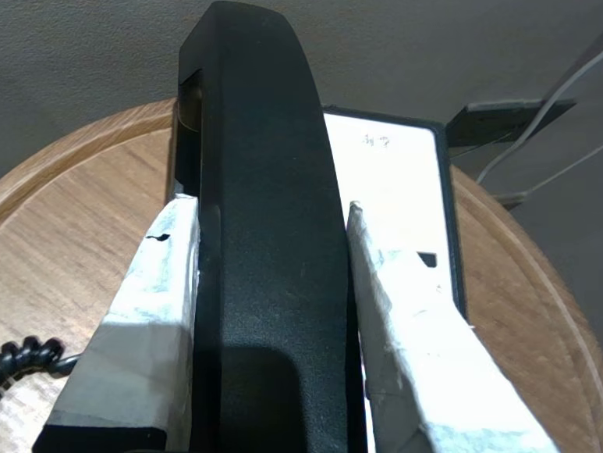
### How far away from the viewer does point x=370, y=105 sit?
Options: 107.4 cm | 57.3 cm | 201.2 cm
57.3 cm

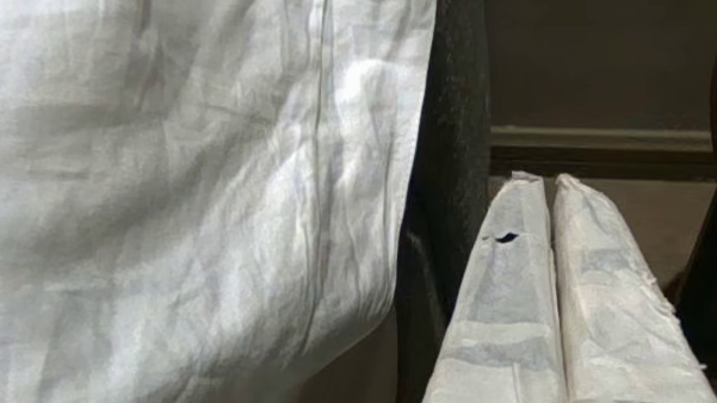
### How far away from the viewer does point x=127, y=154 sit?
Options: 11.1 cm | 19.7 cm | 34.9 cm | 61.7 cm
19.7 cm

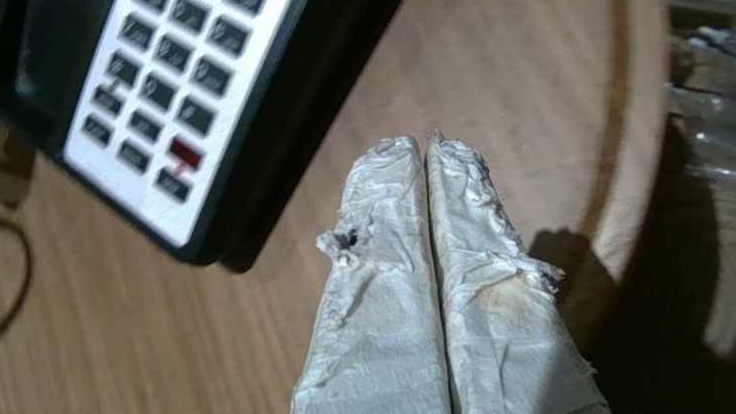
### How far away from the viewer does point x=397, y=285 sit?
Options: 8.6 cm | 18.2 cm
8.6 cm

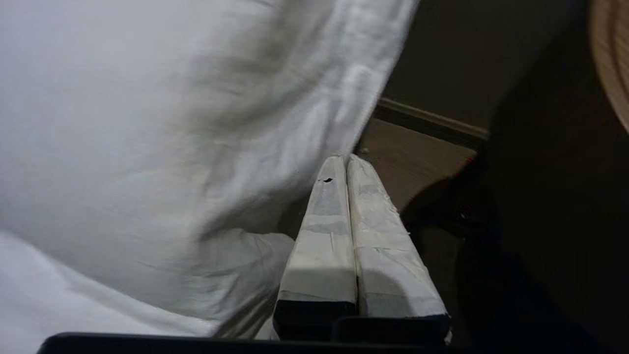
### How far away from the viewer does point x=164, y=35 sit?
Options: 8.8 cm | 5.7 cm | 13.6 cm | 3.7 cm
13.6 cm

